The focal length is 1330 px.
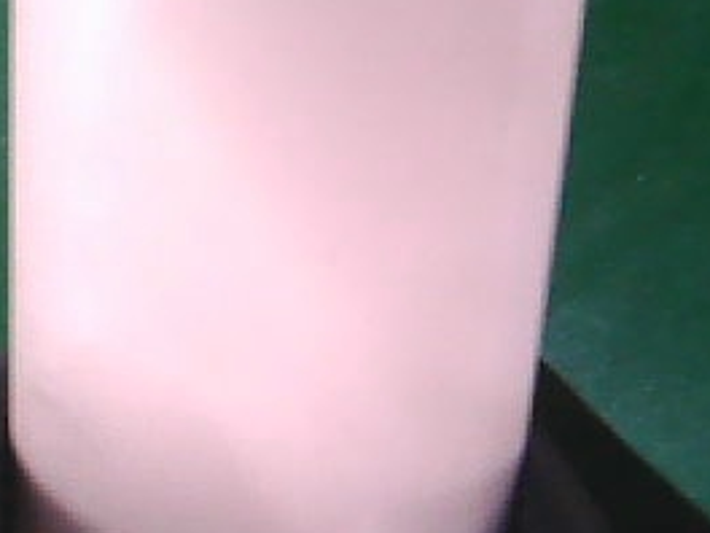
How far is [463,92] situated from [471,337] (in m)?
0.019

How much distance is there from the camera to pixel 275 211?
0.303ft

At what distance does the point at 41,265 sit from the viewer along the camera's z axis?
0.329ft

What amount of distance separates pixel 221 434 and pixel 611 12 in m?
0.139

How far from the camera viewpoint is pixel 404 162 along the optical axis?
9.3 cm

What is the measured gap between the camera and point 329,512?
90 mm

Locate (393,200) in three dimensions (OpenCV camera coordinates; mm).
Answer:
(3, -5, 94)

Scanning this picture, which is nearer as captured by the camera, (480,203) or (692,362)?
(480,203)

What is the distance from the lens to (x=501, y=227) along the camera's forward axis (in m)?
0.099

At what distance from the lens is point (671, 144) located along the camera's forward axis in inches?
8.86

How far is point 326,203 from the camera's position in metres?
0.093

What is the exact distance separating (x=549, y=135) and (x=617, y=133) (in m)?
0.127

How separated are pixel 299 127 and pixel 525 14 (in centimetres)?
1.8

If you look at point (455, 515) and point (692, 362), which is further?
point (692, 362)

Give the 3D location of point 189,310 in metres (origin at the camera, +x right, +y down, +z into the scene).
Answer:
(-0.012, 0.003, 0.095)

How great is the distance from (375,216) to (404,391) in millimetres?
14

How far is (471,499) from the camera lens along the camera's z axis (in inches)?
4.15

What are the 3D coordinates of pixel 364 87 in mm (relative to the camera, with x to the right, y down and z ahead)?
(1, -12, 90)

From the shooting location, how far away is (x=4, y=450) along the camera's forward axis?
0.106 m
